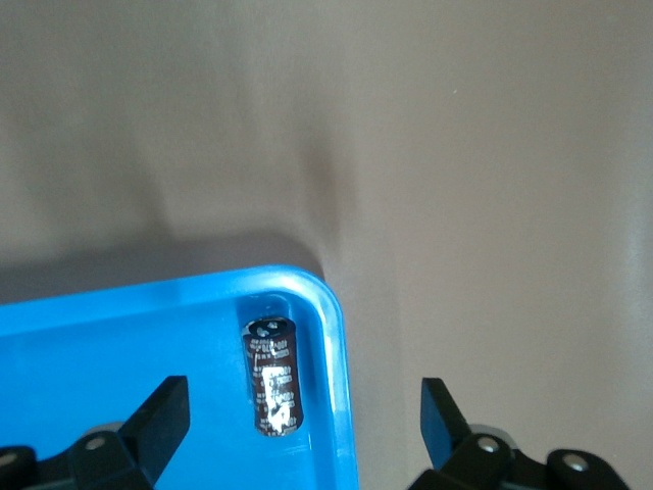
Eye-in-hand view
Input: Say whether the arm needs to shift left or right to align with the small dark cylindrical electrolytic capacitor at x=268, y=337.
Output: Left, judging by the image.
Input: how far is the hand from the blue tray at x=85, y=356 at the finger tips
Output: The fingertips are 13.3 centimetres from the blue tray.
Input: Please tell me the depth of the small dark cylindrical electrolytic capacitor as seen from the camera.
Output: 20.4 centimetres.
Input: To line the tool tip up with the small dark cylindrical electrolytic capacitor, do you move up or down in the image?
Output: Up from the camera's view.
